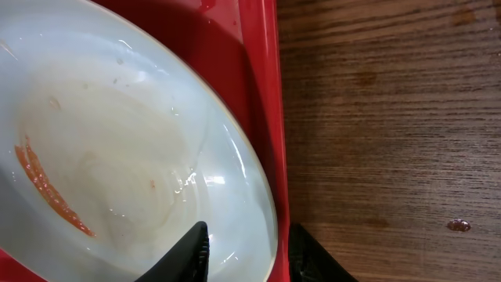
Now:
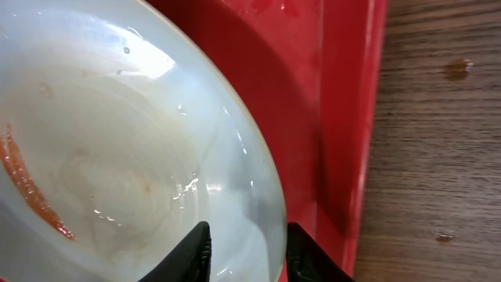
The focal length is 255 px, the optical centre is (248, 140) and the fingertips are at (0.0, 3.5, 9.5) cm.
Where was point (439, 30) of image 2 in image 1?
[346, 42]
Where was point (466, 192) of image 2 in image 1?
[391, 183]
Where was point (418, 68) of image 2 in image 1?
[333, 76]
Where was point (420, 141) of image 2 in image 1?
[344, 139]
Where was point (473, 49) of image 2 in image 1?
[377, 59]
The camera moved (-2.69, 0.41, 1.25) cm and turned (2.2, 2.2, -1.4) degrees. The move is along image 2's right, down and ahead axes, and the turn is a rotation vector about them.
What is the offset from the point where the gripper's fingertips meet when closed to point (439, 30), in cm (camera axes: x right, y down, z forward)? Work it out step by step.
Match in image 1: (346, 42)
Lens distortion: small
Corrected for the turn = (346, 42) rotated by (-2.2, -2.2, 1.4) degrees = (336, 57)
Shift in x = 336 − 439 = -103 px
Pixels from centre = 336 − 248 = 88 px
Depth = (focal length × move right − pixels from centre × move ahead) ÷ shift = (255 × (-2.69) − 88 × 1.25) ÷ (-103) = (-685.95 − 110) ÷ (-103) = -795.95 ÷ (-103) = 7.7 cm
Right of the camera = (x − centre x) × depth ÷ focal length = (439 − 248) × 7.7 ÷ 255 = 5.8 cm
Down from the camera = (y − centre y) × depth ÷ focal length = (30 − 140) × 7.7 ÷ 255 = -3.3 cm
From the fingertips = (right, down, depth) − fingertips = (5.8, -3.3, 7.7) − (0.0, 3.5, 9.5) = (5.8, -6.8, -1.8) cm
Is that point where the fingertips would close? no
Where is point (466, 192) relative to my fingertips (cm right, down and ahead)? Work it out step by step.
Match in image 1: (391, 183)
Lens distortion: small
Corrected for the turn = (391, 183) rotated by (-2.2, -2.2, 1.4) degrees = (378, 195)
Shift in x = 378 − 466 = -88 px
Pixels from centre = 378 − 248 = 130 px
Depth = (focal length × move right − pixels from centre × move ahead) ÷ shift = (255 × (-2.69) − 130 × 1.25) ÷ (-88) = (-685.95 − 162.5) ÷ (-88) = -848.45 ÷ (-88) = 9.6 cm
Right of the camera ≈ 8.4 cm
Down from the camera ≈ 2.0 cm
From the fingertips = (right, down, depth) − fingertips = (8.4, 2.0, 9.6) − (0.0, 3.5, 9.5) = (8.4, -1.5, 0.1) cm
Is that point where the fingertips would close? no
